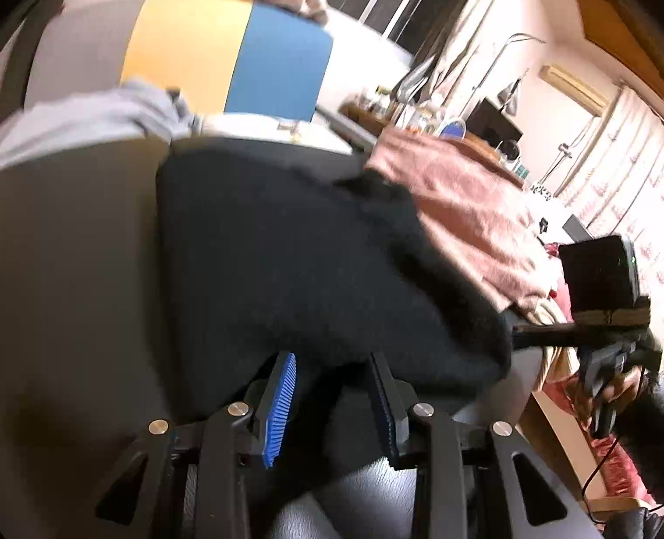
Q: Measure the spot at pixel (116, 178) to the spot at pixel (194, 440), straight line. (Unit: cm) Number only.
A: 31.0
Q: Camera distance of the pink cloth at (463, 209)? (Unit: cm) Number only.
A: 40.4
Q: From where this photo was taken, how far away is the spot at pixel (342, 64)? (Unit: cm) Number only.
A: 114.3
Q: What's the camera's distance to the spot at pixel (458, 123)? (Unit: cm) Number only.
A: 172.7
Q: In this picture, how far from the camera is the spot at pixel (109, 318)? (Unit: cm) Number only.
A: 13.5
